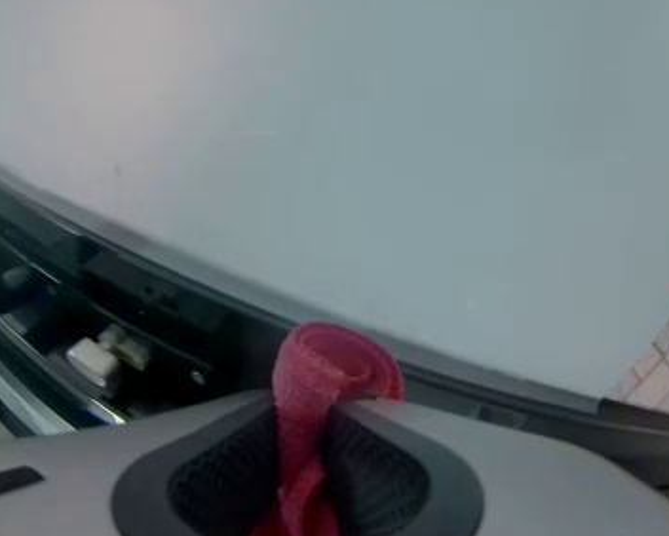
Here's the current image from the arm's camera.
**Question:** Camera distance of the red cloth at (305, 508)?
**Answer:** 0.097 meters.

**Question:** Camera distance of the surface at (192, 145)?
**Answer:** 0.133 meters.

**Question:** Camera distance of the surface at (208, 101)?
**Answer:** 0.122 meters.

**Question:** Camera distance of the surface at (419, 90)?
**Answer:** 0.109 meters.

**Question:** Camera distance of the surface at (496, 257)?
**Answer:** 0.134 meters.

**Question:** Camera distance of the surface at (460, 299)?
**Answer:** 0.146 meters.

